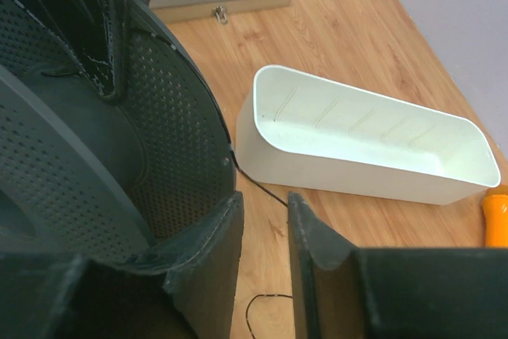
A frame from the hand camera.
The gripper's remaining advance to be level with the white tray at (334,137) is 0.212 metres.
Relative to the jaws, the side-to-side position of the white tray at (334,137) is 0.083 metres right.
